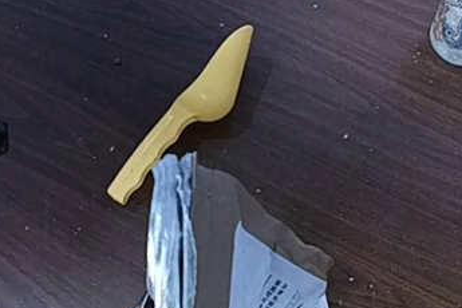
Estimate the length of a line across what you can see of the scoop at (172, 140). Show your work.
Actual span ≈ 20.4 cm
Edges: (122, 202), (248, 49)
Span in the image = √((248 − 122)² + (202 − 49)²) = 198 px
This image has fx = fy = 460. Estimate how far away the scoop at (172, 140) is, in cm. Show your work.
Distance = focal length × actual span / span in the image = 460 × 20.4 / 198 = 47.4 cm
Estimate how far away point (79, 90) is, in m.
0.53
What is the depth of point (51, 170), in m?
0.48
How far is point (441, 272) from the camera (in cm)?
37.9
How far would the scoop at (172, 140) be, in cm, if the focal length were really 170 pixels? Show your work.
Distance = focal length × actual span / span in the image = 170 × 20.4 / 198 = 17.5 cm
